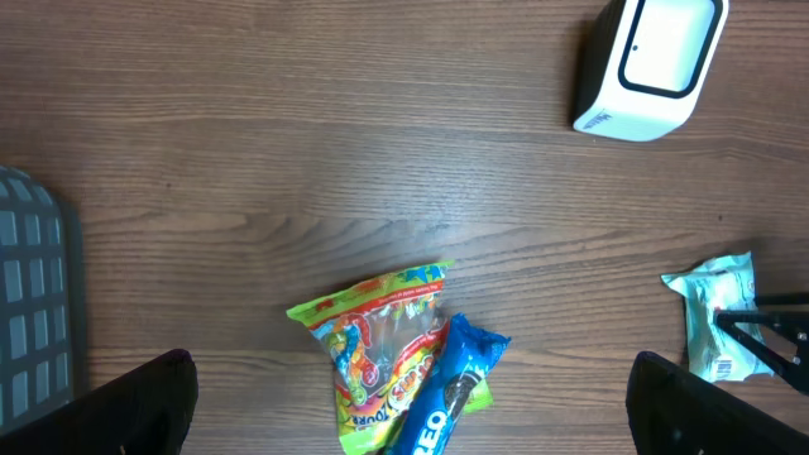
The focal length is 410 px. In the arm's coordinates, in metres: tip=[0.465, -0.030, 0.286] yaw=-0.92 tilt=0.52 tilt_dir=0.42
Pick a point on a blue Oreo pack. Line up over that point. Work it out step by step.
Blue Oreo pack: at (475, 346)
Where the gripper would land: (367, 283)
Error right in the image ≈ 0.091 m
Error up in the image ≈ -0.052 m
Image right, in the arm's axes = (cos(yaw), sin(yaw)) = (cos(-0.92), sin(-0.92)) = (0.606, -0.796)
Image up, in the arm's axes = (-sin(yaw), cos(yaw)) = (0.796, 0.606)
Move = error right × image right + error up × image up = 0.091 × (0.606, -0.796) + (-0.052) × (0.796, 0.606) = (0.014, -0.104) m
New position = tip + move = (0.465, -0.030) + (0.014, -0.104) = (0.479, -0.134) m
Distance to move = √(0.014² + (-0.104)²) = 0.105 m
Lined up to begin with (within 0.02 m)? 0.105 ≥ 0.02, so no
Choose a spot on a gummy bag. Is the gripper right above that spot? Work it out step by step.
Gummy bag: at (377, 324)
Where the gripper would land: (367, 283)
Error right in the image ≈ 0.008 m
Error up in the image ≈ -0.031 m
Image right, in the arm's axes = (cos(yaw), sin(yaw)) = (cos(-0.92), sin(-0.92)) = (0.606, -0.796)
Image up, in the arm's axes = (-sin(yaw), cos(yaw)) = (0.796, 0.606)
Move = error right × image right + error up × image up = 0.008 × (0.606, -0.796) + (-0.031) × (0.796, 0.606) = (-0.020, -0.025) m
New position = tip + move = (0.465, -0.030) + (-0.020, -0.025) = (0.445, -0.055) m
Distance to move = √((-0.020)² + (-0.025)²) = 0.032 m
Lined up (within 0.02 m)? 0.032 ≥ 0.02, so no
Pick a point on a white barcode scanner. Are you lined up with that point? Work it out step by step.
White barcode scanner: at (650, 49)
Where the gripper would land: (367, 283)
Error right in the image ≈ 0.231 m
Error up in the image ≈ 0.198 m
Image right, in the arm's axes = (cos(yaw), sin(yaw)) = (cos(-0.92), sin(-0.92)) = (0.606, -0.796)
Image up, in the arm's axes = (-sin(yaw), cos(yaw)) = (0.796, 0.606)
Move = error right × image right + error up × image up = 0.231 × (0.606, -0.796) + 0.198 × (0.796, 0.606) = (0.298, -0.064) m
New position = tip + move = (0.465, -0.030) + (0.298, -0.064) = (0.763, -0.094) m
Distance to move = √(0.298² + (-0.064)²) = 0.305 m
Lined up (within 0.02 m)? 0.305 ≥ 0.02, so no
